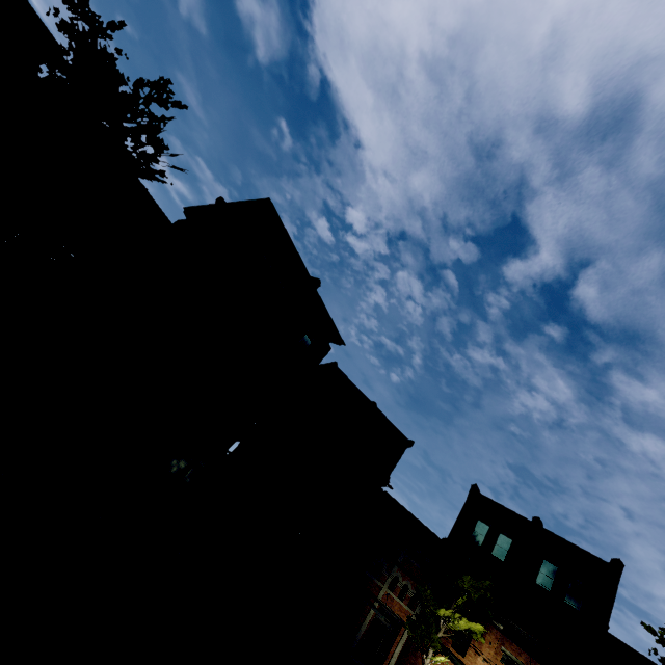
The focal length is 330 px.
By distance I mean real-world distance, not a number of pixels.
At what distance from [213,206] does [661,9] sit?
118 metres

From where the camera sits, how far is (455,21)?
78500 millimetres

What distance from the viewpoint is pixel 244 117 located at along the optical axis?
255ft

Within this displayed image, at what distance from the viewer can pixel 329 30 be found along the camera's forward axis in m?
75.6

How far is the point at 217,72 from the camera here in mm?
72562

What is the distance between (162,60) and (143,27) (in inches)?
209

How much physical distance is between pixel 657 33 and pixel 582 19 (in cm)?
1757

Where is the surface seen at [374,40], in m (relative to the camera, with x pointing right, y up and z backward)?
(9.90, 68.84, -78.25)

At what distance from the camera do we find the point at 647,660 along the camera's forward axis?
1992 centimetres

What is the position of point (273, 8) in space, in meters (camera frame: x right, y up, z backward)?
(-12.49, 68.87, -70.75)

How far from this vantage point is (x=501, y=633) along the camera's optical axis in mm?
23328

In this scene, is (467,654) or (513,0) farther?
(513,0)

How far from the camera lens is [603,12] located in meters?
77.2

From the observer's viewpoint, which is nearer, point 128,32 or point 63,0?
point 63,0

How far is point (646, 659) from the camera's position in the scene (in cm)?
1995

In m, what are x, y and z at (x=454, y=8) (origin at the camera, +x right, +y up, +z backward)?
(28.37, 75.20, -77.25)

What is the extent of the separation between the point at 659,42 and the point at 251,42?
94747 millimetres

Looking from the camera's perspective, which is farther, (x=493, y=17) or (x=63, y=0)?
(x=493, y=17)

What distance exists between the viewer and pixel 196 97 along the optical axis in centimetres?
7275

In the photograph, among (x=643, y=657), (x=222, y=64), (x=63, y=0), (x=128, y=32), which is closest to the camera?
(x=63, y=0)

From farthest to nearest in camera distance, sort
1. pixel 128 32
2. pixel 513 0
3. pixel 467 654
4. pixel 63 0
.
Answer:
pixel 513 0, pixel 128 32, pixel 467 654, pixel 63 0

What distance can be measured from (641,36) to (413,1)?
55002 mm

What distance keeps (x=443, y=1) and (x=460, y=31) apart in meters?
7.41
